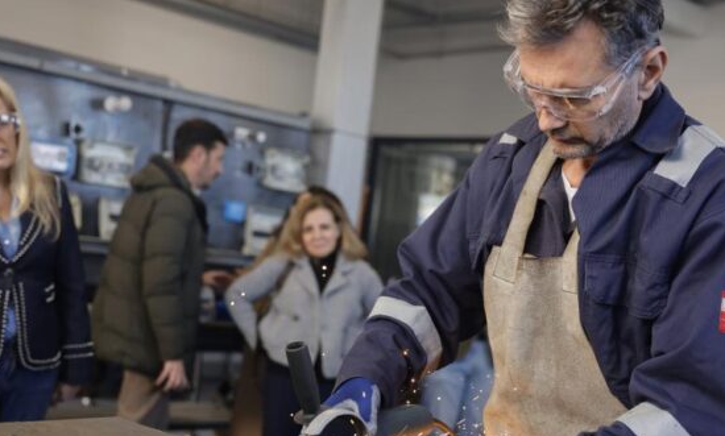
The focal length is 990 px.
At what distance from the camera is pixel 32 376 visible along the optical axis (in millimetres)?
3103

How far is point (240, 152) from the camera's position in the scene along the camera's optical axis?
22.1 ft

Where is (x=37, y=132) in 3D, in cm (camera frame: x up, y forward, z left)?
(49, 570, 187)

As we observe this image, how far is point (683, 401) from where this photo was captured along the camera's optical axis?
157 centimetres

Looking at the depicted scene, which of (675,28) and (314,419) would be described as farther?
(675,28)

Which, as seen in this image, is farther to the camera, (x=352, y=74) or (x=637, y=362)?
(x=352, y=74)

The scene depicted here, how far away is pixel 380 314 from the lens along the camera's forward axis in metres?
2.02

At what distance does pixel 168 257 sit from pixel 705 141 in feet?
9.93

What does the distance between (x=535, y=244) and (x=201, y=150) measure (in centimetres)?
319

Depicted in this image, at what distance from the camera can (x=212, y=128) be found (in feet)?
16.3

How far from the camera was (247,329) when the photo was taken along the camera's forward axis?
4.67 m

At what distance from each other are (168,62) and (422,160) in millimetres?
3189

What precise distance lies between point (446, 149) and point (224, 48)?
8.95ft

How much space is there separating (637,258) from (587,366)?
0.22 m

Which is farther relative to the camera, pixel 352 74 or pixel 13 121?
pixel 352 74

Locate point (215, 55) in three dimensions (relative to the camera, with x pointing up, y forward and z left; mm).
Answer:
(1768, 10856, 1605)

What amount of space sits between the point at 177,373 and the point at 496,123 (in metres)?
6.66

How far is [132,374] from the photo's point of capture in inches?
180

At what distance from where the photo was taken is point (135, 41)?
395 inches

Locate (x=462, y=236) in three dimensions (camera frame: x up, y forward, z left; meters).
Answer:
(-0.04, 2.06, -0.21)

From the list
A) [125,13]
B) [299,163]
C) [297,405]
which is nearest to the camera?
[297,405]

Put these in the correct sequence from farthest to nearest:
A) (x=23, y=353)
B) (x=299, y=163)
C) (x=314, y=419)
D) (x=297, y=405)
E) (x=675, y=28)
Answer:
(x=675, y=28) → (x=299, y=163) → (x=297, y=405) → (x=23, y=353) → (x=314, y=419)

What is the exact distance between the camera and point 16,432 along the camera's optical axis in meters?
2.02
